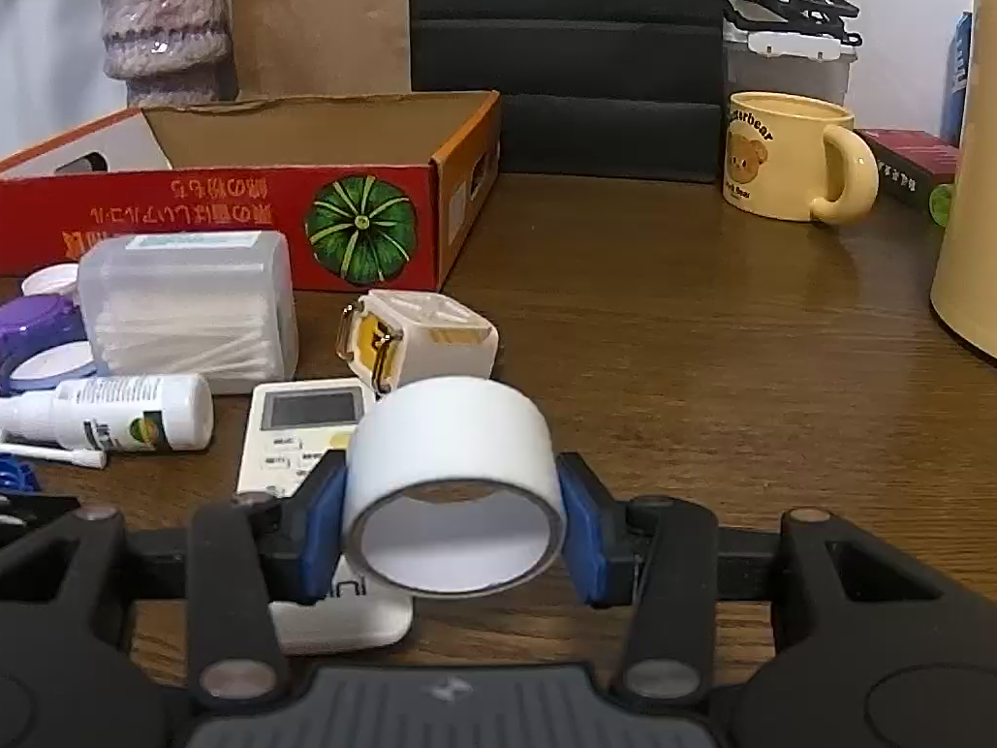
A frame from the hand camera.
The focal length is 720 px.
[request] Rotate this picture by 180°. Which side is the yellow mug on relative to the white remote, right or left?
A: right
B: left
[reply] B
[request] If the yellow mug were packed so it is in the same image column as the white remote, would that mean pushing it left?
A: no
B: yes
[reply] B
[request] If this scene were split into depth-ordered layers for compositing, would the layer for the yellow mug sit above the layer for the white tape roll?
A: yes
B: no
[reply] B
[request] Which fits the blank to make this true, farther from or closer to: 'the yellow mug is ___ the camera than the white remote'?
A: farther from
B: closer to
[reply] A
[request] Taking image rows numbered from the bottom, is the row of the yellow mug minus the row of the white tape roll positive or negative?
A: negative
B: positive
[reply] B
